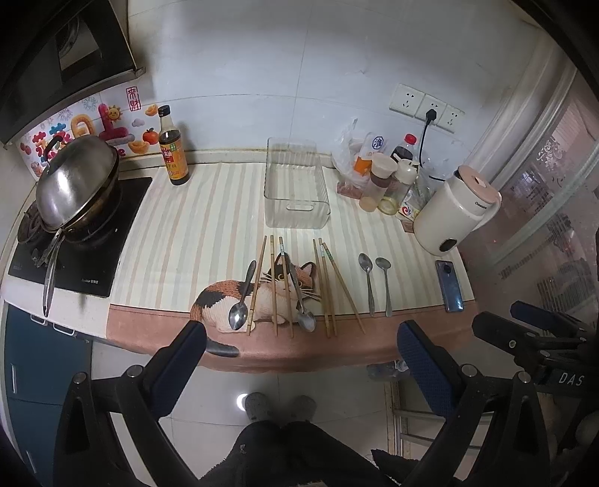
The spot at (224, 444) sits 835 mm from the camera.
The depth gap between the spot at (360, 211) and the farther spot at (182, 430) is 183 mm.
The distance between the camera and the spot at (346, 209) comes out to 636 mm.
